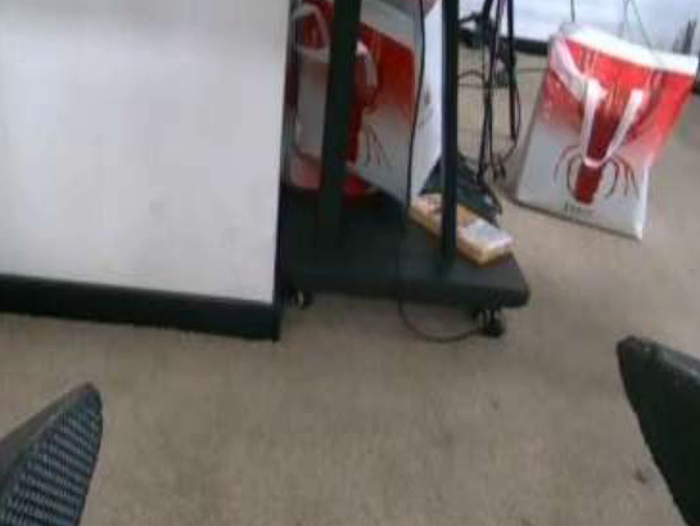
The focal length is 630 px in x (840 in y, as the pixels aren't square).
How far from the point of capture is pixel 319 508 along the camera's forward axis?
2.360 ft

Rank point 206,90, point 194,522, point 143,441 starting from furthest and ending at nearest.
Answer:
point 206,90, point 143,441, point 194,522

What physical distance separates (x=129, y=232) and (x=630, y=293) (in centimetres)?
95.0

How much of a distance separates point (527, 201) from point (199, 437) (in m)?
1.001

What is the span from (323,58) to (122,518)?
24.99 inches

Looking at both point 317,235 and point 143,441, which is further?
point 317,235

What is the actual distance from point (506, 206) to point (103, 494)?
1.095m

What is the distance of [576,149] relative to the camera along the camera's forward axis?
143.9 cm

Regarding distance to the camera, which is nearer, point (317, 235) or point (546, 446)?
point (546, 446)

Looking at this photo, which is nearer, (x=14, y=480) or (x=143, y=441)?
(x=14, y=480)

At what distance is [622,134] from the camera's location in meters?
1.401

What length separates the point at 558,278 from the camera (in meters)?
1.272

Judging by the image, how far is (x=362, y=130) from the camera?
3.635 ft

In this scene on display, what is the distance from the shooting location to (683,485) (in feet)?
0.336

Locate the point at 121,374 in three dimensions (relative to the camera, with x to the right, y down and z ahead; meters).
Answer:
(-0.315, 0.117, 0.842)

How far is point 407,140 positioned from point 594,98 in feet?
1.816

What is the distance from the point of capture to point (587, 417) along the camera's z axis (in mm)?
943

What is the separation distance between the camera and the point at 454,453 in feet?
2.732

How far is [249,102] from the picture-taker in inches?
33.08

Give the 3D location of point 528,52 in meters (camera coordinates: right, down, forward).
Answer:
(0.812, -0.711, 2.990)

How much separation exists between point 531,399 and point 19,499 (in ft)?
3.067

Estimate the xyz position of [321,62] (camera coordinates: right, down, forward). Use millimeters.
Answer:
(-46, -245, 1058)

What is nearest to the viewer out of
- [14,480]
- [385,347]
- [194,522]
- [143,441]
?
[14,480]
